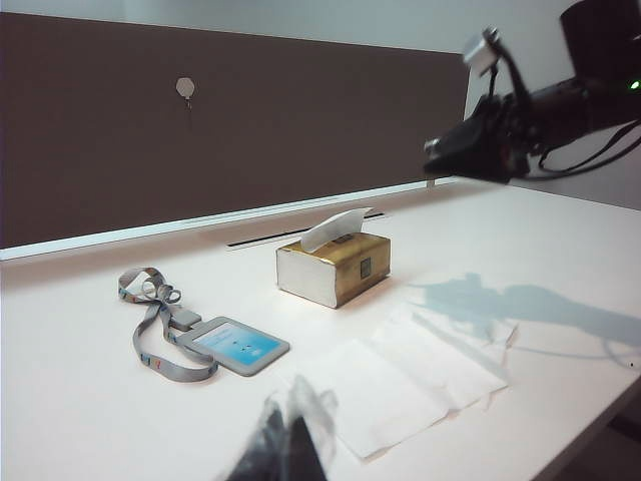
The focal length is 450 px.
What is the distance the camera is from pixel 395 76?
104.4 centimetres

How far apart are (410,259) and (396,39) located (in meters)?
1.08

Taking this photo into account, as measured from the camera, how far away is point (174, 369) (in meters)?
0.42

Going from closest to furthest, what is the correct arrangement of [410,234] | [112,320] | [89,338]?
[89,338], [112,320], [410,234]

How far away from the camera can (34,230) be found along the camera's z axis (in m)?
0.68

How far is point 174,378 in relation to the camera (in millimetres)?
418

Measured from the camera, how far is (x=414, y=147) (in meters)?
1.16

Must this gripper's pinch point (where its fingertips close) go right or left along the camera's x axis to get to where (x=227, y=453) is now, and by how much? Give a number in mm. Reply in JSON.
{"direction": "left", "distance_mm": 66}

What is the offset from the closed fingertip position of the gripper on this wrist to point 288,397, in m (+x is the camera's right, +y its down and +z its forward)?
(-0.026, 0.099, 0.307)

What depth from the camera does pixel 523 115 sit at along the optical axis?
425mm

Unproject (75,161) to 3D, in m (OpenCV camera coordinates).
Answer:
(-0.382, -0.121, 0.690)

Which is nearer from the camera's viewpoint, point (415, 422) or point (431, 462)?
point (431, 462)

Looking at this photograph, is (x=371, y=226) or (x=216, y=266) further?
(x=371, y=226)

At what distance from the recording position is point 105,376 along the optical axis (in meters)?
0.42

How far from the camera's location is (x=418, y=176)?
1.21 meters

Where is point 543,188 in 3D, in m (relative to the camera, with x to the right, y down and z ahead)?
(0.597, -0.148, 1.274)

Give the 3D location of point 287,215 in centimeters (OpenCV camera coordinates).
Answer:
(-8.6, -5.4, 94.1)

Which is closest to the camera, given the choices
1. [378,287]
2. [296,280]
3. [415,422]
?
[415,422]

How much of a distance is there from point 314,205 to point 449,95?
0.48 metres

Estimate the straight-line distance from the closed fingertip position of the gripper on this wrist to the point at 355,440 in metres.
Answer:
0.29

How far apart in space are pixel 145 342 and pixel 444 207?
747 millimetres

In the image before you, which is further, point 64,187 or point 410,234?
point 410,234

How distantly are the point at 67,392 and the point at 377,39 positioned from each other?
1.53m

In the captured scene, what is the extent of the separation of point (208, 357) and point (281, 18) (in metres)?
2.06

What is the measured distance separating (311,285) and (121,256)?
0.33 metres

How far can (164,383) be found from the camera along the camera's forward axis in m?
0.42

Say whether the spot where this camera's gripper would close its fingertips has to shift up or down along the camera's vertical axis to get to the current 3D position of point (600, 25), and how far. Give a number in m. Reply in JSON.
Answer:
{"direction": "up", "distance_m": 0.225}
